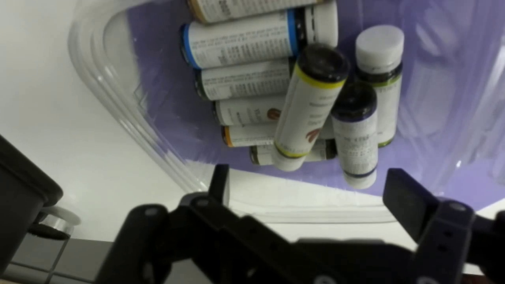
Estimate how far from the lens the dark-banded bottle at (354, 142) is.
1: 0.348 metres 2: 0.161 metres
2
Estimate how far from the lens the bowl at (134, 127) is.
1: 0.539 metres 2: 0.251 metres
2
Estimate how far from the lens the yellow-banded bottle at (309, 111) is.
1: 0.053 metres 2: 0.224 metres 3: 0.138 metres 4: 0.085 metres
3
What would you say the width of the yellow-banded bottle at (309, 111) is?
0.023 metres
